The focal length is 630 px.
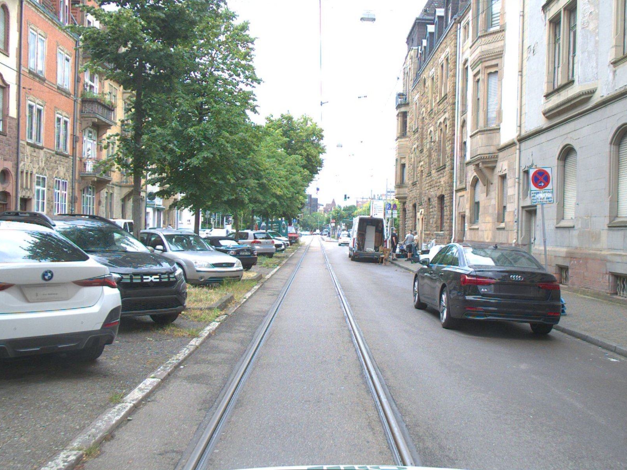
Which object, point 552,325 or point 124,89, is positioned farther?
point 124,89

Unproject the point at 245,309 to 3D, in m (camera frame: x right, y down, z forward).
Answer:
(-1.33, 1.38, 12.37)

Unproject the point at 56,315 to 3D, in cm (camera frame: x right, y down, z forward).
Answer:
(-234, 69, 580)

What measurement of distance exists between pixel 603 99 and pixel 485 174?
32.3 feet

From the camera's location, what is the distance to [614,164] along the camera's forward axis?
1512cm

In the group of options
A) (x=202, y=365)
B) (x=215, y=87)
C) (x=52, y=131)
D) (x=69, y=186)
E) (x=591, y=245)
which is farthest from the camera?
(x=69, y=186)

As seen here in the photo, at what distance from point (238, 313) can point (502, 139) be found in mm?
15869

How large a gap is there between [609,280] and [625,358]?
6428 millimetres

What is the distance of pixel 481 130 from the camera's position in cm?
2502

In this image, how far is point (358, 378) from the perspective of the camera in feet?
22.1

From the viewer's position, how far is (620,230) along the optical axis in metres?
14.6

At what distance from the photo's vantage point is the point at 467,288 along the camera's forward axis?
1022 centimetres

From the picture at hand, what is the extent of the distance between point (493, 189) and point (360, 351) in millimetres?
18153

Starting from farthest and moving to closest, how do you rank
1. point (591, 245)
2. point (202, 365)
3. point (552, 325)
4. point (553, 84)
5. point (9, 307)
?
point (553, 84)
point (591, 245)
point (552, 325)
point (202, 365)
point (9, 307)

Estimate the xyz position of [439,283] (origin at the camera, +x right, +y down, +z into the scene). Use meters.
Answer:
(2.34, 0.87, 11.78)

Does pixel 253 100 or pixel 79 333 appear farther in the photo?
pixel 253 100

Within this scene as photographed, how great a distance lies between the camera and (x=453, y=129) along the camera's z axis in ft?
106

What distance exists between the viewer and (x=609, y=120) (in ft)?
50.2

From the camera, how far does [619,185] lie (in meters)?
15.1

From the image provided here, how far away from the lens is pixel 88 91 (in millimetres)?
40376

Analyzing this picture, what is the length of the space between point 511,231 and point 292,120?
42.0m

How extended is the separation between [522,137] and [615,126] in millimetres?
6744

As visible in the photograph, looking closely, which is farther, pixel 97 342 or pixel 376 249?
pixel 376 249
